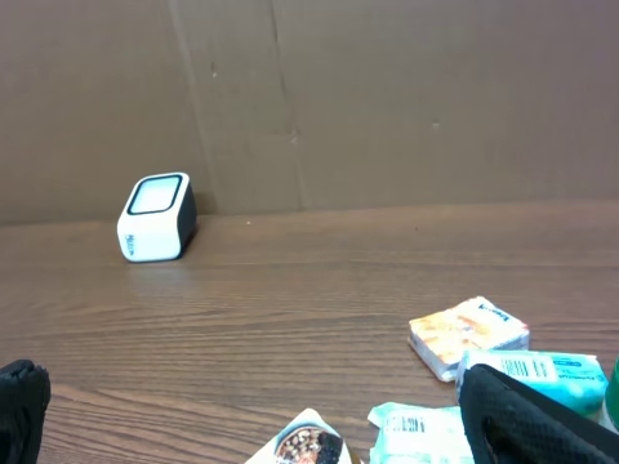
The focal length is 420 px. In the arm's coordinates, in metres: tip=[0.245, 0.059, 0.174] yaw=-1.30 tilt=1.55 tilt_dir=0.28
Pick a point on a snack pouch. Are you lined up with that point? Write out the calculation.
Snack pouch: at (307, 444)
Where the gripper would land if lowered vertically: below the picture
Error right in the picture ≈ 0.000 m
Error up in the picture ≈ 0.098 m
Picture right, in the arm's axes = (cos(yaw), sin(yaw)) = (cos(-1.30), sin(-1.30)) = (0.267, -0.964)
Picture up, in the arm's axes = (-sin(yaw), cos(yaw)) = (0.964, 0.267)
Move = error right × picture right + error up × picture up = 0.000 × (0.267, -0.964) + 0.098 × (0.964, 0.267) = (0.094, 0.026) m
New position = tip + move = (0.245, 0.059) + (0.094, 0.026) = (0.339, 0.085) m
Distance to move = √(0.094² + 0.026²) = 0.098 m
Lined up (within 0.02 m)? 0.098 ≥ 0.02, so no
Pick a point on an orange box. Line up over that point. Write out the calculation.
Orange box: at (471, 337)
Where the gripper would land if lowered vertically: below the picture
Error right in the picture ≈ 0.132 m
Error up in the picture ≈ 0.181 m
Picture right, in the arm's axes = (cos(yaw), sin(yaw)) = (cos(-1.30), sin(-1.30)) = (0.267, -0.964)
Picture up, in the arm's axes = (-sin(yaw), cos(yaw)) = (0.964, 0.267)
Move = error right × picture right + error up × picture up = 0.132 × (0.267, -0.964) + 0.181 × (0.964, 0.267) = (0.210, -0.079) m
New position = tip + move = (0.245, 0.059) + (0.210, -0.079) = (0.455, -0.020) m
Distance to move = √(0.210² + (-0.079)²) = 0.224 m
Lined up before the move (within 0.02 m)? 0.224 ≥ 0.02, so no
